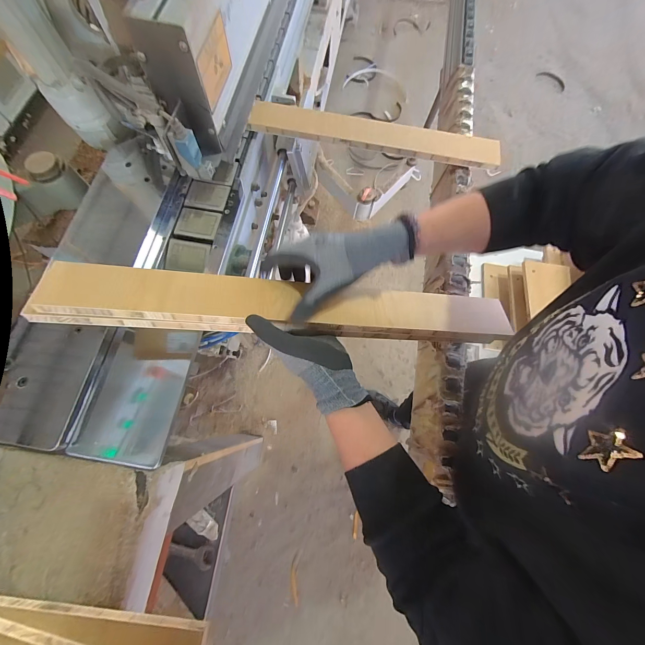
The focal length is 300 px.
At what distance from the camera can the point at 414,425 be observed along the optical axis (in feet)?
1.85

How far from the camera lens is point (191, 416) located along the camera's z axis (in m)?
1.28

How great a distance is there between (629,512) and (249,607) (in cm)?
148.0

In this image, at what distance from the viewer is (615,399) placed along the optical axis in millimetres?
184

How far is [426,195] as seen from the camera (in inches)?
72.29

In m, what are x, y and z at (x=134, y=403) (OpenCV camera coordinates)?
(-0.492, 0.211, 0.780)

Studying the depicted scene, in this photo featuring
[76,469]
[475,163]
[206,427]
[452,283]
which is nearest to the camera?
[76,469]

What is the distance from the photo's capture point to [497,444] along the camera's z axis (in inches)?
10.72

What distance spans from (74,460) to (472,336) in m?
0.60

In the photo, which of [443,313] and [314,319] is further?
[443,313]

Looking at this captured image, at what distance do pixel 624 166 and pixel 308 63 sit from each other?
1391mm

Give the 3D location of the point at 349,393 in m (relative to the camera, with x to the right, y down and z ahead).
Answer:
(0.033, 0.085, 0.356)

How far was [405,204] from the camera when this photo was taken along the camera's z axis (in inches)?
72.99

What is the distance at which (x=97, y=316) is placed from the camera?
0.36 meters

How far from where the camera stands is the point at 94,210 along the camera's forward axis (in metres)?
0.75

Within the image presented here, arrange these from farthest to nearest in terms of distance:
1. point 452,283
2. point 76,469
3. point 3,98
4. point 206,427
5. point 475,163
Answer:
point 3,98 → point 206,427 → point 475,163 → point 452,283 → point 76,469

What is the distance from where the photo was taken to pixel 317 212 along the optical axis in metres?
1.63

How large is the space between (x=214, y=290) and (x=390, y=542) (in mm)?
342

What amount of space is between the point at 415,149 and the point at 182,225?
0.49m

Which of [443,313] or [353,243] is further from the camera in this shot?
[443,313]

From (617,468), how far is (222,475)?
787mm

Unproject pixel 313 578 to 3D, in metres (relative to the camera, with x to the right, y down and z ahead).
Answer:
(-0.036, 1.021, 1.189)
